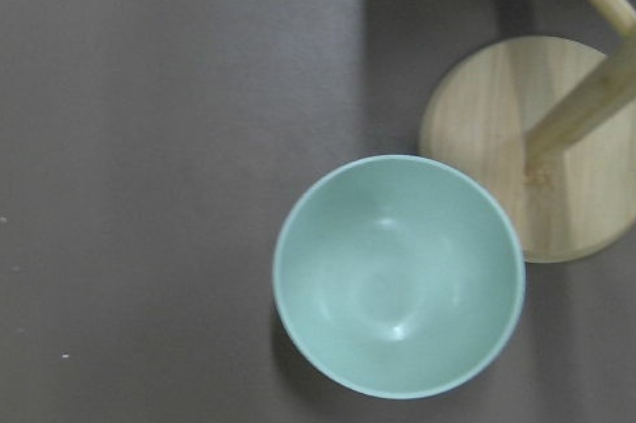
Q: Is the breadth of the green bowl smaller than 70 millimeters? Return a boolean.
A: false
